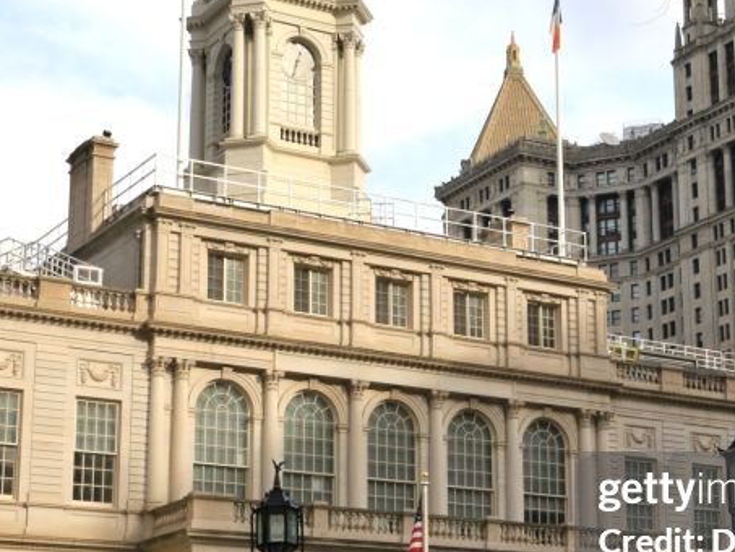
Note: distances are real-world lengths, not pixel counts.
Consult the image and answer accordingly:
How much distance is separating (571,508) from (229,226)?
14037mm

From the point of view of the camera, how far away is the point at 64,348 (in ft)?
149

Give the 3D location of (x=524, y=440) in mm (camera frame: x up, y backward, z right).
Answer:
(-5186, -51707, 4957)

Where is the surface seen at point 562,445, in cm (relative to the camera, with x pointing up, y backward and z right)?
(-541, -5238, 622)

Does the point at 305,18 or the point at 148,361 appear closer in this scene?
the point at 148,361

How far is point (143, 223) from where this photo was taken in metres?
47.7

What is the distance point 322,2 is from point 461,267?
11.0 meters

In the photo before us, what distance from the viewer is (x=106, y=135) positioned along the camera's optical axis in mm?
53651

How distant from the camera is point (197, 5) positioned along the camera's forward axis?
59.1 metres

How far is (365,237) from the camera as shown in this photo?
166ft

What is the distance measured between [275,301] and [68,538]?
9244mm

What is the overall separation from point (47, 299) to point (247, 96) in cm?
1258

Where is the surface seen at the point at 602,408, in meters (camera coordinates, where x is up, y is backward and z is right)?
(-4.28, -53.10, 7.62)

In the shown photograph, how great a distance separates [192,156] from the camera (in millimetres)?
57861

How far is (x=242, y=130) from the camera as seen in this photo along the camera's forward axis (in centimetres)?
5464

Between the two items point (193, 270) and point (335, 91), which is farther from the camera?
point (335, 91)

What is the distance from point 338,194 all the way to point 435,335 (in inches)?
259

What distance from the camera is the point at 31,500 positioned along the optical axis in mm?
44174

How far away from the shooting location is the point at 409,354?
49838 mm

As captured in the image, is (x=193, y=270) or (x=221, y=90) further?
(x=221, y=90)

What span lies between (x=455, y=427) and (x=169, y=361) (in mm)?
9531
